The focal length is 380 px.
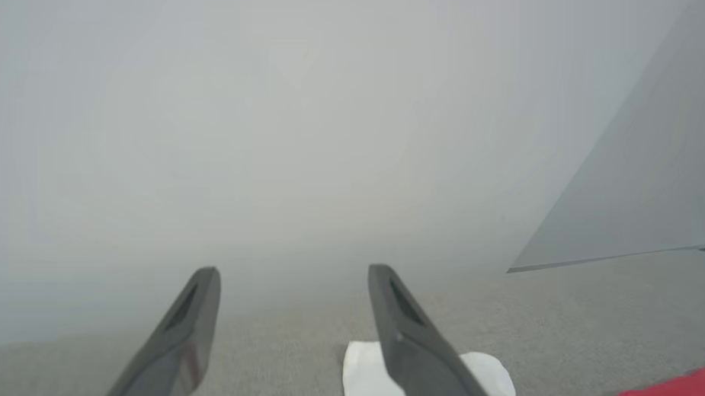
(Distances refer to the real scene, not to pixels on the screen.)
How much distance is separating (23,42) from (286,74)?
0.224m

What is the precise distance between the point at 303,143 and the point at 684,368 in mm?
455

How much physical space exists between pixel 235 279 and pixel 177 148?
0.205m

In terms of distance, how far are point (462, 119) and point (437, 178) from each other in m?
0.082

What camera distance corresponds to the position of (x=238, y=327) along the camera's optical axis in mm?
323

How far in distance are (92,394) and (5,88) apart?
0.875 feet

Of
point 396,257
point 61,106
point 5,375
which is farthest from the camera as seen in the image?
point 396,257

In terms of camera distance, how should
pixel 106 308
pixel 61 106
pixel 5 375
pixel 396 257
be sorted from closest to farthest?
pixel 5 375, pixel 61 106, pixel 106 308, pixel 396 257

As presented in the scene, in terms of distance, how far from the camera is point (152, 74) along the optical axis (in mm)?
316

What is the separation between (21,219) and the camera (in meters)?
0.341

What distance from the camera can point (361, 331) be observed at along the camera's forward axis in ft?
1.140

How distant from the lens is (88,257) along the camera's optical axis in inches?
15.47

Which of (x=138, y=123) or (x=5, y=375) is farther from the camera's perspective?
(x=138, y=123)

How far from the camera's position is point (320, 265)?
0.524 meters

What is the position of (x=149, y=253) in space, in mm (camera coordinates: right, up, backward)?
(-243, -66, -416)

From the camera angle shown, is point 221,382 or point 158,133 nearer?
point 221,382

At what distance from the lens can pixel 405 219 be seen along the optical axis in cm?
53.1

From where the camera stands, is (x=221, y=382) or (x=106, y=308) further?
(x=106, y=308)

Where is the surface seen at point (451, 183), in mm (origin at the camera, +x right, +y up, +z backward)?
(131, 19, -521)

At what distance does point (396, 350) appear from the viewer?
0.262 feet

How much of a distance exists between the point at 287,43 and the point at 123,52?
145 millimetres

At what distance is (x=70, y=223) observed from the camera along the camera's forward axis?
1.193 feet

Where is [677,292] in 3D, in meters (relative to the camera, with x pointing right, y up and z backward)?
(0.435, -0.127, -0.538)
